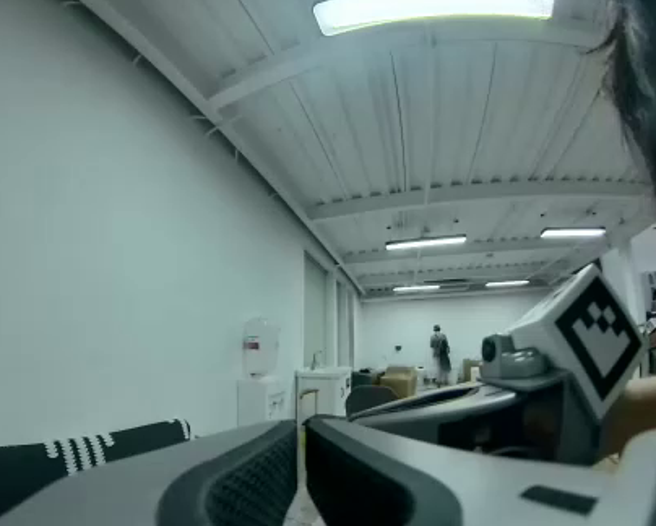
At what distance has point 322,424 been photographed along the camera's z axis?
0.09 meters

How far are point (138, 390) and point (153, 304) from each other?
1.570ft

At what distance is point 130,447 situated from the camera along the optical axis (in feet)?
2.37

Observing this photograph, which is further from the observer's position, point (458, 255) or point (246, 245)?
point (458, 255)

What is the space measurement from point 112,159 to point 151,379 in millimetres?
1218

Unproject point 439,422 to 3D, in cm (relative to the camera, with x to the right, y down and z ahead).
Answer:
(6.1, 8.1, 10.7)

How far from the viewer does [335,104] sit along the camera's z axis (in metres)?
1.91

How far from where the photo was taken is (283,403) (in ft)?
5.72

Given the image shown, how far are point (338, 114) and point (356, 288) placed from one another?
13.314 ft

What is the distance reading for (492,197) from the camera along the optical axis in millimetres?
2594

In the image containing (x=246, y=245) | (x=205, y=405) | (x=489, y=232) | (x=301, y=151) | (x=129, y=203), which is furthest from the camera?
(x=489, y=232)

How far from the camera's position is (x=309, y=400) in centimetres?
213.3

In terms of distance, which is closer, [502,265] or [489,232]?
[489,232]

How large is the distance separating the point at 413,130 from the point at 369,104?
0.50 meters

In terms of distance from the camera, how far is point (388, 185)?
291.5 centimetres

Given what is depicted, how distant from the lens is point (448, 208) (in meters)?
3.30

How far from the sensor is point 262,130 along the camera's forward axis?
209.4 centimetres

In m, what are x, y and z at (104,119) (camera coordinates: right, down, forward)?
(-1.157, -0.834, 0.926)

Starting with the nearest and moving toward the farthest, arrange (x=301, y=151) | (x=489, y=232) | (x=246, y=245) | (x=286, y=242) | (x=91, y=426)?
(x=91, y=426), (x=246, y=245), (x=301, y=151), (x=286, y=242), (x=489, y=232)

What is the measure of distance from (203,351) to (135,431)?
2.215ft

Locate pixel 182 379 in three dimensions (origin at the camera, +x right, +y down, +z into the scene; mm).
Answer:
(-875, 694, 1214)

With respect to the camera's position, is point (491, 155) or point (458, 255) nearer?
point (491, 155)

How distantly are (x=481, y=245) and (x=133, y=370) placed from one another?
500.9 centimetres
